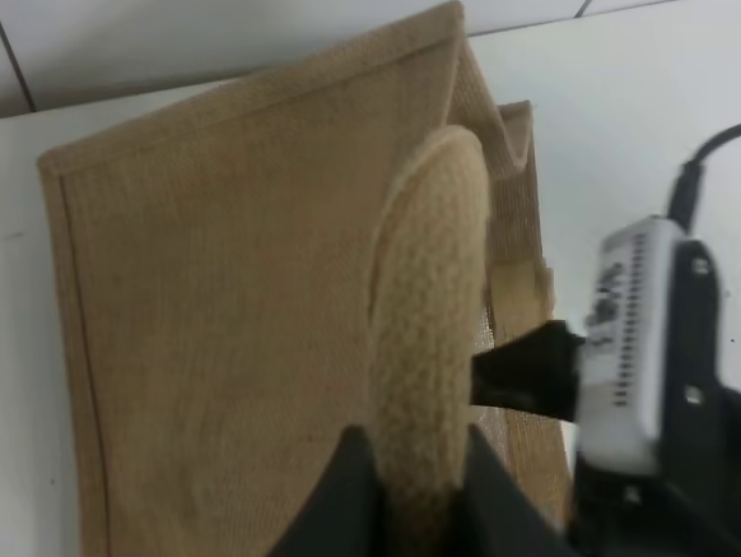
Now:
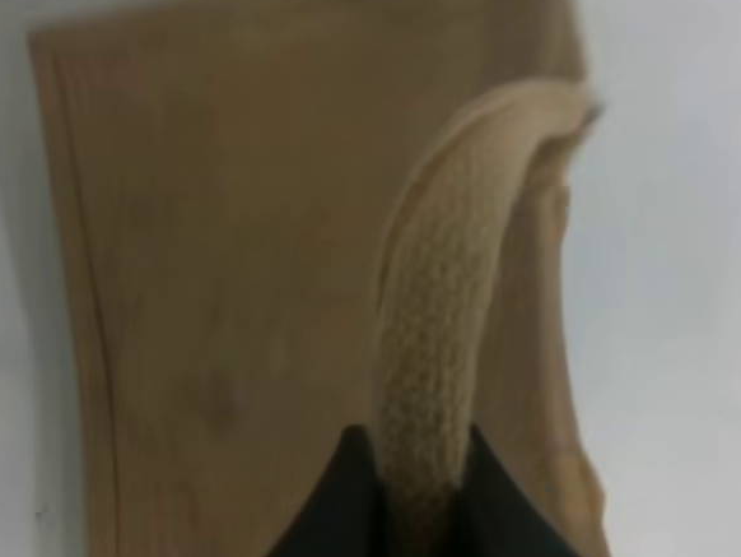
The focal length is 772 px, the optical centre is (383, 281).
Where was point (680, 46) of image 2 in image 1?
[636, 154]
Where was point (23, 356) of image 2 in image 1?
[46, 449]
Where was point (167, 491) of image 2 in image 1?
out of view
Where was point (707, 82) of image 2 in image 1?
[662, 185]
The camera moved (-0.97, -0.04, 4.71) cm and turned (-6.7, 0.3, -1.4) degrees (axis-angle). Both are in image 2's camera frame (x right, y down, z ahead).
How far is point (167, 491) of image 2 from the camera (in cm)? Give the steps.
Same point in image 1: out of view, so can't triangulate
Depth: about 41.1 cm
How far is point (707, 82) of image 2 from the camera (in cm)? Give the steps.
Same point in image 1: (662, 185)
Lens distortion: small
Corrected for the turn = (662, 185) rotated by (6.7, -0.3, 1.4) degrees = (667, 99)
Disparity in x = 667 - 707 = -40 px
Pixels from centre = 667 - 383 = 284 px
Depth = (focal length * move right - pixels from centre * move ahead) / disparity = (772 * (-0.97) - 284 * 4.71) / (-40) = (-748.84 - 1337.64) / (-40) = -2086.48 / (-40) = 52.2 cm
